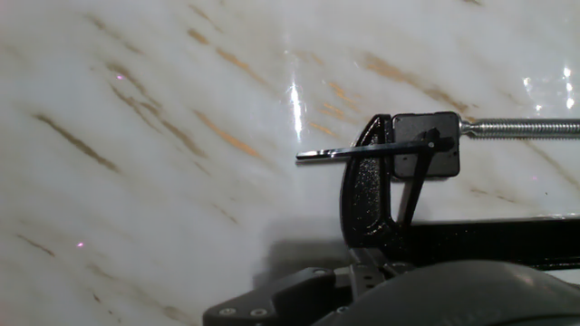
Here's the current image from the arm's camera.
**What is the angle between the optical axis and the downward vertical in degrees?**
1 degree

